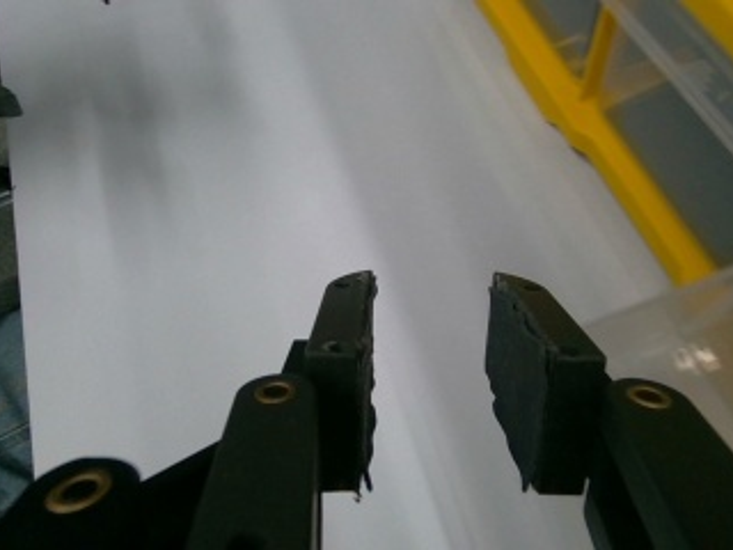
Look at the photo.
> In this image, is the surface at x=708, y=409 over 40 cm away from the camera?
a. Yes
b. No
b
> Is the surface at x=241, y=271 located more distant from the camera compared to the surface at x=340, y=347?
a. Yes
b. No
a
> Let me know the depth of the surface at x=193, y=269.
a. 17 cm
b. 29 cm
b
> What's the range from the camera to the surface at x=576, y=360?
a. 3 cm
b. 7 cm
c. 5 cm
b
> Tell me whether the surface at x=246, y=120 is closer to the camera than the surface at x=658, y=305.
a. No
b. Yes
a
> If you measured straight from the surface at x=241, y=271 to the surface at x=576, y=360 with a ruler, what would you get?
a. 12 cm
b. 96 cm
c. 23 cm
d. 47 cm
c
